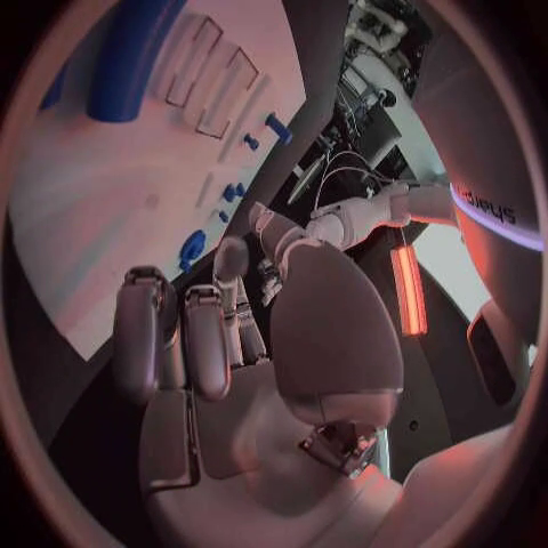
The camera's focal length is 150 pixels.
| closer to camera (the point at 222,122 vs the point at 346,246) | The point at 222,122 |
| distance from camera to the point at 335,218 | 37.9 centimetres |
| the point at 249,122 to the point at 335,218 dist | 29.5 centimetres |
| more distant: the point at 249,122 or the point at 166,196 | The point at 249,122 |
